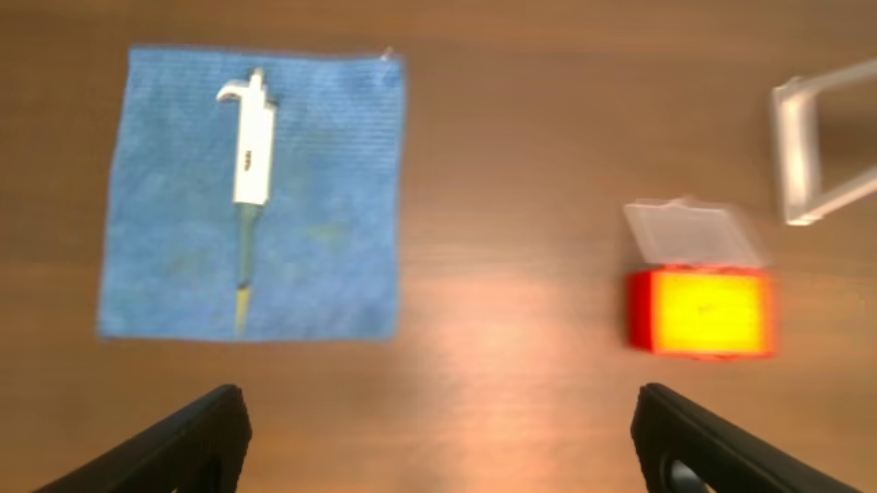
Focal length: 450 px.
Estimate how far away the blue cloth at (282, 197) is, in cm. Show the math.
Physical size ≈ 29.4 cm
Opposite edges: (110, 191), (397, 202)
Apparent size = √((397 − 110)² + (202 − 191)²) = 287 px
Depth = focal length × physical size / apparent size = 450 × 29.4 / 287 = 46.1 cm
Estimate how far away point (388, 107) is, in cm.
48.9
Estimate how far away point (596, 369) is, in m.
0.477
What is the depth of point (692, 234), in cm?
50.3
